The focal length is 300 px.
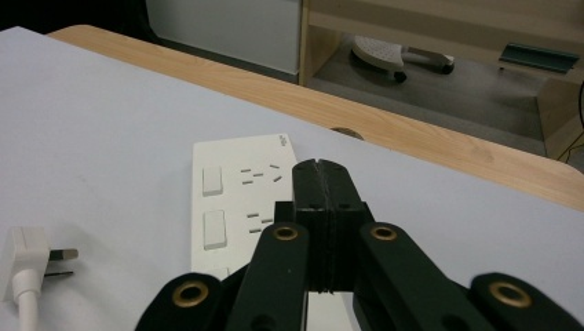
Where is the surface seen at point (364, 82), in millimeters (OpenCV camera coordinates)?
(397, -453, 1631)

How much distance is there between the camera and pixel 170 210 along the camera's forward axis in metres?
0.238

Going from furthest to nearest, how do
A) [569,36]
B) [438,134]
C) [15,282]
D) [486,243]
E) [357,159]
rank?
[569,36] → [438,134] → [357,159] → [486,243] → [15,282]

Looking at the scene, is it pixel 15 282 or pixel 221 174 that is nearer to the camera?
pixel 15 282

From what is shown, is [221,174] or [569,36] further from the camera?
[569,36]

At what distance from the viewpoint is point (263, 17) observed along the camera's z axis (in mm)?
1368

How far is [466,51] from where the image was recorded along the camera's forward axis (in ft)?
3.806

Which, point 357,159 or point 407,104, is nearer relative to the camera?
point 357,159

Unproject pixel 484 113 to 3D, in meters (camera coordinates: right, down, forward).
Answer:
(0.949, -0.253, 1.466)

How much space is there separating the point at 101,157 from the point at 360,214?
279mm

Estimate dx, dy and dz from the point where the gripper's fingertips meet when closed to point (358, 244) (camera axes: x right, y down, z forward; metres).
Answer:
(0.007, 0.012, -0.041)

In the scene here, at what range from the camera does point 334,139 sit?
30.8 cm

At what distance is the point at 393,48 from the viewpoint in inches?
66.39

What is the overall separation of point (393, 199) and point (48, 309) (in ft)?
0.832

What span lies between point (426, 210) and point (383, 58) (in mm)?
1541

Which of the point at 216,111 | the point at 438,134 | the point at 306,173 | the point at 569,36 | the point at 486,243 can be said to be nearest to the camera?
the point at 306,173

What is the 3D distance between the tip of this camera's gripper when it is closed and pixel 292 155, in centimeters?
14.1

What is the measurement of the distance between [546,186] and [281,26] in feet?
4.221

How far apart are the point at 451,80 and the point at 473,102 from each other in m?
0.229

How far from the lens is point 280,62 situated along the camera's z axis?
1489 mm

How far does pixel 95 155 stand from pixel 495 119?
5.445 feet

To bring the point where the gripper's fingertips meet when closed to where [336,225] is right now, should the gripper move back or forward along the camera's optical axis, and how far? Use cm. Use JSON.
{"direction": "back", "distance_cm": 3.6}

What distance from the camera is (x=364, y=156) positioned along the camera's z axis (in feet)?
0.959

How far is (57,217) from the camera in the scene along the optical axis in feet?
0.750

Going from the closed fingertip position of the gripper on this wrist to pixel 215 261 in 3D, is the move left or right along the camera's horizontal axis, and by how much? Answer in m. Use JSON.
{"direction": "left", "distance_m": 0.055}

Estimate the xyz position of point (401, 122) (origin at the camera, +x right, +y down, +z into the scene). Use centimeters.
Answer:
(13.7, -5.4, 37.2)

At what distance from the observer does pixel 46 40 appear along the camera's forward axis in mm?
444
